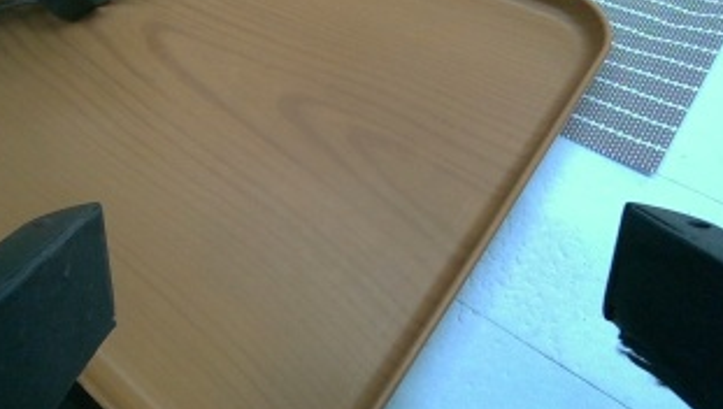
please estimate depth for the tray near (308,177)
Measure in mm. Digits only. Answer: 214
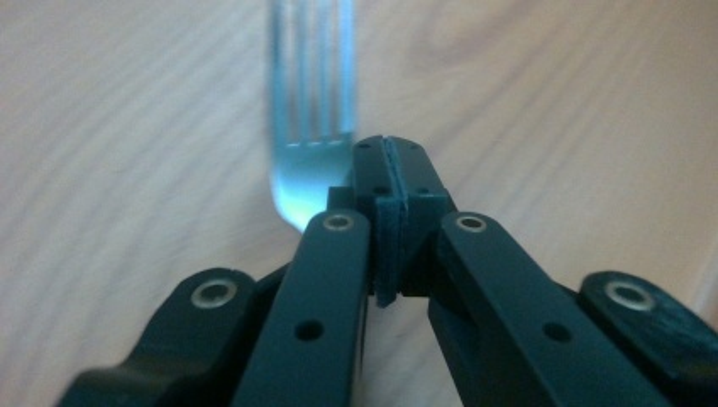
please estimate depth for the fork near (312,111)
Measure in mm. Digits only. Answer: 105
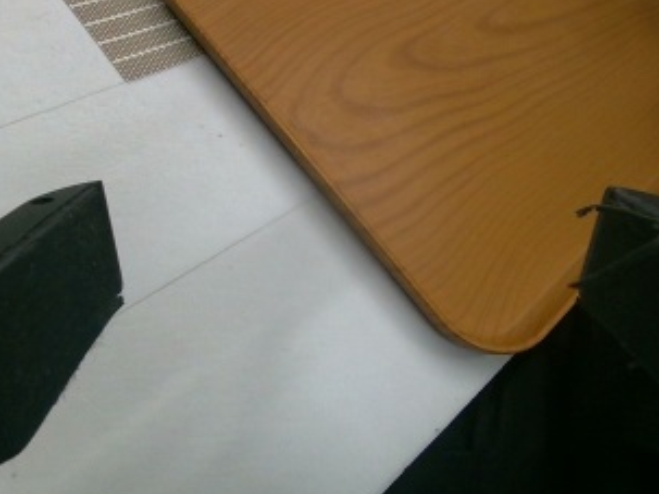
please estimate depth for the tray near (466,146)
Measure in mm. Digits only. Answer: 242
